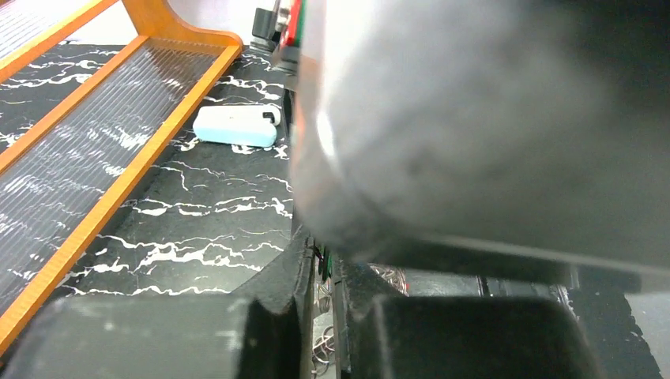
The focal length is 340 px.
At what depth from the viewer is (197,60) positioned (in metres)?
0.546

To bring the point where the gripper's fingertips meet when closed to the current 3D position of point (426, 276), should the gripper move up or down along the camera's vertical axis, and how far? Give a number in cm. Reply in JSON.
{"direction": "down", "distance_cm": 6.1}

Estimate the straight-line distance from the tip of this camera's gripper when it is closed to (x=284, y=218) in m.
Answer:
0.222

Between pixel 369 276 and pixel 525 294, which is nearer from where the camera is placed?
pixel 369 276

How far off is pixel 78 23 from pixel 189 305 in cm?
41.4

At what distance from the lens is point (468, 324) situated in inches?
1.25

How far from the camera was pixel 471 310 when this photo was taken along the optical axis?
0.107 ft

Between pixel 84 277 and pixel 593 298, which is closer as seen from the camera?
pixel 593 298

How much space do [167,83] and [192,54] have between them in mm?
80

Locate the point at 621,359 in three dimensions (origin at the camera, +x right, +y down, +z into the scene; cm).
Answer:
(23.6, 13.4, 27.2)

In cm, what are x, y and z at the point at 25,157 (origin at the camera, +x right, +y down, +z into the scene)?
(-38.6, -4.5, 43.0)

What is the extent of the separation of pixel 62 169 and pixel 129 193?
4.70 inches

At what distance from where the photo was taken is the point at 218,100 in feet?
1.616

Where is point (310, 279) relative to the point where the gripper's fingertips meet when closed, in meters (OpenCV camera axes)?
(-0.003, 0.005, -0.060)

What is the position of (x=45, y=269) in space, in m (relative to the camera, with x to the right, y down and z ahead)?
(-0.262, 0.071, 0.312)

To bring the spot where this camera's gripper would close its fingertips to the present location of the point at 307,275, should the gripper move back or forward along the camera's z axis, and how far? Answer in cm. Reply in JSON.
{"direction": "back", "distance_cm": 5.9}

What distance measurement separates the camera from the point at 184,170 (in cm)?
41.3

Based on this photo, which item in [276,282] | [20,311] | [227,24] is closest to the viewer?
[276,282]

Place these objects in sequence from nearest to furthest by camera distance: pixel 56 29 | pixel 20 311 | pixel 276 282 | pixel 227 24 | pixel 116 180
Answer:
pixel 276 282
pixel 20 311
pixel 56 29
pixel 116 180
pixel 227 24

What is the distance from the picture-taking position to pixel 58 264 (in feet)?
1.036

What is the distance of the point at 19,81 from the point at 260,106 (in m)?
0.427

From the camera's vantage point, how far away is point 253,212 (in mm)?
372

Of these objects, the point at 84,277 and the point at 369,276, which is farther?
the point at 84,277

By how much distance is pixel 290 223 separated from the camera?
36.1 centimetres

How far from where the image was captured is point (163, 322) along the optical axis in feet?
0.104

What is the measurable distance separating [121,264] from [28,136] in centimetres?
25.9

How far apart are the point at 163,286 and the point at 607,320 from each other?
0.399 m
